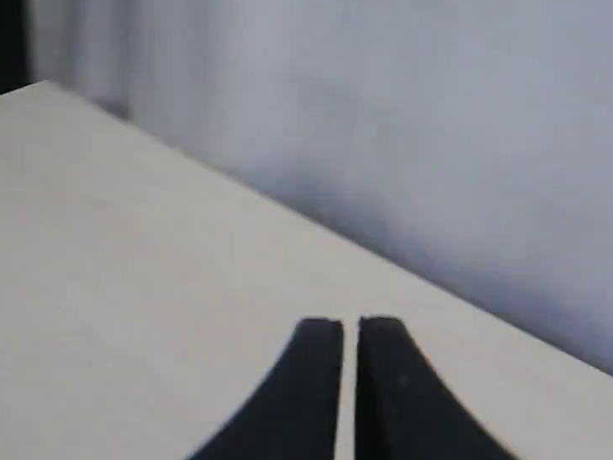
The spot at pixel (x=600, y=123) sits 589 mm from the camera.
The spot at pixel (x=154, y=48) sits 850 mm from the camera.
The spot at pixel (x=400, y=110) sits 700 mm from the camera.
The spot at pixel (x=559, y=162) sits 624 mm from the camera.
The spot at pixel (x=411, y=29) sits 656 mm from the camera.
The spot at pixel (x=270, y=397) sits 90 mm from the camera.
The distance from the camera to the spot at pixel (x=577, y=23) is 568 mm.
